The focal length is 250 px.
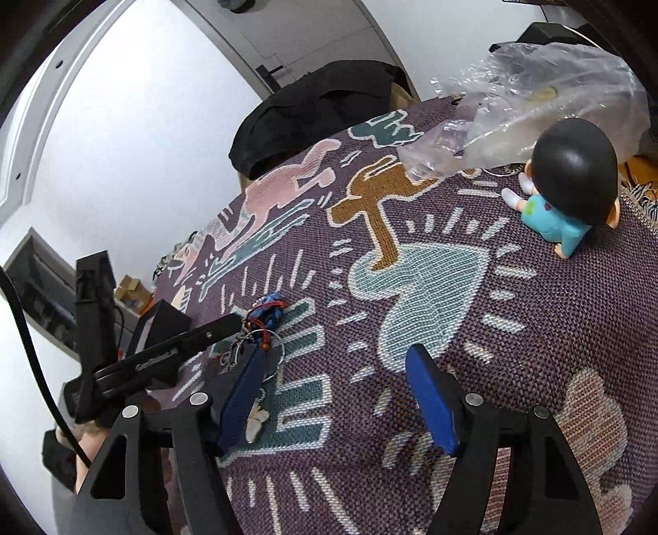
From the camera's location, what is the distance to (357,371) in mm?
161

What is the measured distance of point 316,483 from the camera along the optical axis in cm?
12.4

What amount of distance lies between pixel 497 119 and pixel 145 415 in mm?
268

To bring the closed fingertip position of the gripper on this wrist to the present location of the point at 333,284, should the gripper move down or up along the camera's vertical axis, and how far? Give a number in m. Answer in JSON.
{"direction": "up", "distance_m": 0.035}

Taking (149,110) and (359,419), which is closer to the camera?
(359,419)

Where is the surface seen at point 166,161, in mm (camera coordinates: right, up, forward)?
(-1183, 864, 1360)

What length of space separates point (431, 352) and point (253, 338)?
0.156 metres

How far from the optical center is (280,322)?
0.231 meters

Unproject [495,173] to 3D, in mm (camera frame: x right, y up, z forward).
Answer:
(156, 105, 191)

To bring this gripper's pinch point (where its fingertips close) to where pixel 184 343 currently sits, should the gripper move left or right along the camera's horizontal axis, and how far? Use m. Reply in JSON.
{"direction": "left", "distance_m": 0.105}

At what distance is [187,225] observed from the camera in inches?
68.91

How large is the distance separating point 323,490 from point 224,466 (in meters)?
0.101

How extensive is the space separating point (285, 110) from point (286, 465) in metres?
0.689

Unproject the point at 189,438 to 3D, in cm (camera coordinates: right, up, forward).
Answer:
(-4.1, -4.4, 5.4)

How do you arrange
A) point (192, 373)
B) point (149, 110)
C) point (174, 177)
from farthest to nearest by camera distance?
point (174, 177) → point (149, 110) → point (192, 373)

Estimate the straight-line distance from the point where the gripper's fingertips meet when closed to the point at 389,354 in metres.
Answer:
0.046

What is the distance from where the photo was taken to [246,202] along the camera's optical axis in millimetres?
445

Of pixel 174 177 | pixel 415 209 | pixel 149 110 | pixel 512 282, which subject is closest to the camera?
pixel 512 282

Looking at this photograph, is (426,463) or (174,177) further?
(174,177)

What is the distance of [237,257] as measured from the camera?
37.1 cm

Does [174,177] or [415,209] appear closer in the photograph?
[415,209]

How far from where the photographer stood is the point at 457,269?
0.536 ft

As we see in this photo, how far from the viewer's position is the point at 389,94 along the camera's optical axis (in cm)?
43.9

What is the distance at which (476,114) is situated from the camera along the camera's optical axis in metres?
0.150

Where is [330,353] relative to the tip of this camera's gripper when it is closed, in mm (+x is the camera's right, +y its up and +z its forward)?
(-3, -15, 53)

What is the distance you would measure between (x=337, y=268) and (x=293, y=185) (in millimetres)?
247

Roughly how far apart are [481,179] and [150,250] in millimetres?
2425
